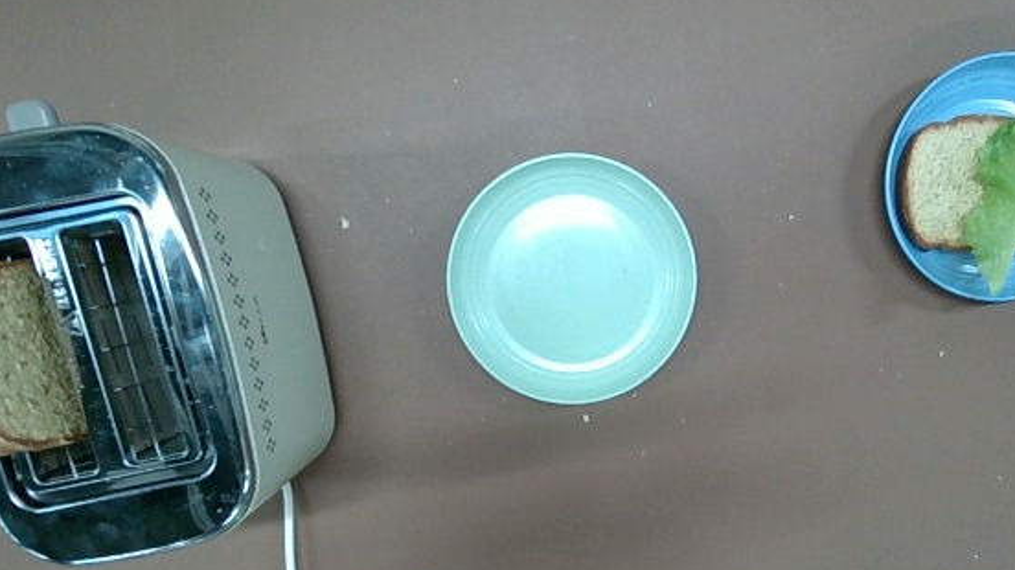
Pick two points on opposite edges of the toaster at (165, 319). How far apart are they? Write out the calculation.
Actual size ≈ 23.7 cm
Edge pixels: (165, 144), (165, 550)
Apparent size = 550 - 144 = 406 px
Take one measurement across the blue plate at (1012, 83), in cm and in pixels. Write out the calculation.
Actual size ≈ 19.8 cm
Edge pixels: (1003, 54), (1003, 300)
Apparent size = 300 - 54 = 246 px
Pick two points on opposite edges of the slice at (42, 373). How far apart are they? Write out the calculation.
Actual size ≈ 9.7 cm
Edge pixels: (42, 280), (42, 449)
Apparent size = 449 - 280 = 169 px
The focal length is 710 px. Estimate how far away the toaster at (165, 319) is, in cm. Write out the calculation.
Depth = focal length * actual size / apparent size = 710 * 23.7 / 406 = 41.4 cm
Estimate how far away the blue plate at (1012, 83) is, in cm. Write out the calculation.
Depth = focal length * actual size / apparent size = 710 * 19.8 / 246 = 57.1 cm
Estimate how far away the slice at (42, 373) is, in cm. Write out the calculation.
Depth = focal length * actual size / apparent size = 710 * 9.7 / 169 = 40.8 cm
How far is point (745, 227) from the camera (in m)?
0.591
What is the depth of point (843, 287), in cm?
60.2
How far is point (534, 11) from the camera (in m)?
0.559
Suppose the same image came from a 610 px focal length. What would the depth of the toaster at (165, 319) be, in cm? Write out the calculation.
Depth = focal length * actual size / apparent size = 610 * 23.7 / 406 = 35.6 cm
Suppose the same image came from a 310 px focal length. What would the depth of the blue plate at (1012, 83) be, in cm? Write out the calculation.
Depth = focal length * actual size / apparent size = 310 * 19.8 / 246 = 25.0 cm
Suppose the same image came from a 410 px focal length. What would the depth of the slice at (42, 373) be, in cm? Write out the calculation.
Depth = focal length * actual size / apparent size = 410 * 9.7 / 169 = 23.5 cm
